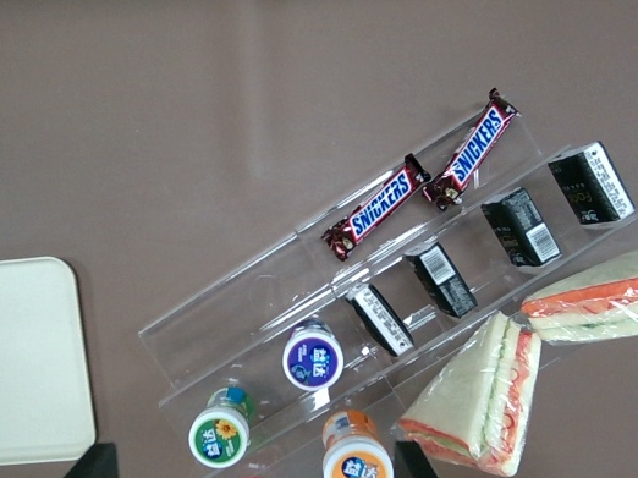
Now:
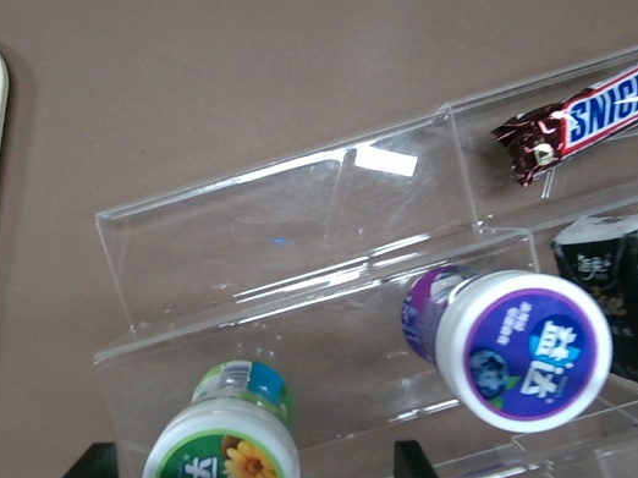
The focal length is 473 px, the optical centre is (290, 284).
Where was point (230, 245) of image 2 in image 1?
[209, 327]
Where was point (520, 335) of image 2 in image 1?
[305, 356]
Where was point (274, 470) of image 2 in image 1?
[234, 427]
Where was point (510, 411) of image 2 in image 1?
[311, 384]
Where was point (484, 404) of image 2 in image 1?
[301, 383]
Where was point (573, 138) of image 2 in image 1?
[358, 233]
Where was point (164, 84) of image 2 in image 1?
[152, 255]
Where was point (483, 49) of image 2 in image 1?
[310, 189]
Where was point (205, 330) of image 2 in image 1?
[210, 375]
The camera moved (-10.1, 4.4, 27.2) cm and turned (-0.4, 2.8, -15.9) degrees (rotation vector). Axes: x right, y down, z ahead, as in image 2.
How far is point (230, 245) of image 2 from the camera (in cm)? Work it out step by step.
Match in image 1: (209, 327)
Lens distortion: small
Without the rotation = (209, 327) rotated by (0.4, -2.8, 15.9) degrees = (177, 297)
Parallax in x = 177 - 230 = -53 px
Pixels from centre = 177 - 290 = -113 px
Depth = (focal length * move right - pixels from centre * move ahead) / parallax = (473 * (-10.1) - (-113) * 27.2) / (-53) = (-4777.3 - (-3073.6)) / (-53) = -1703.7 / (-53) = 32.1 cm
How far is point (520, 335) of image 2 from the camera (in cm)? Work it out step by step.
Match in image 1: (305, 356)
Lens distortion: small
Without the rotation = (305, 356) rotated by (0.4, -2.8, 15.9) degrees = (262, 351)
Parallax in x = 262 - 520 = -258 px
Pixels from centre = 262 - 290 = -28 px
Depth = (focal length * move right - pixels from centre * move ahead) / parallax = (473 * (-10.1) - (-28) * 27.2) / (-258) = (-4777.3 - (-761.6)) / (-258) = -4015.7 / (-258) = 15.6 cm
